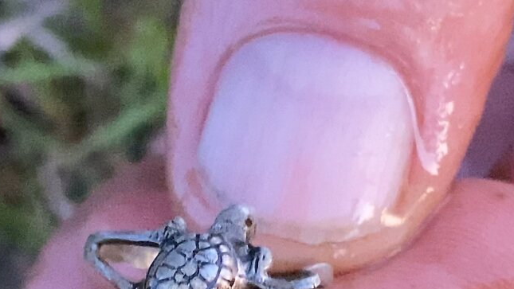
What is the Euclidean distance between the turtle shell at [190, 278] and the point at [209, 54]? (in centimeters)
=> Approximately 1.8 centimetres
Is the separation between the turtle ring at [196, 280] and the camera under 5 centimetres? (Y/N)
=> N
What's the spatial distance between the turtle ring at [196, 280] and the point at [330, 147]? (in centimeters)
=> Approximately 1.5 centimetres
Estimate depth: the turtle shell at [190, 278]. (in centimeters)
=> Approximately 10.6 centimetres
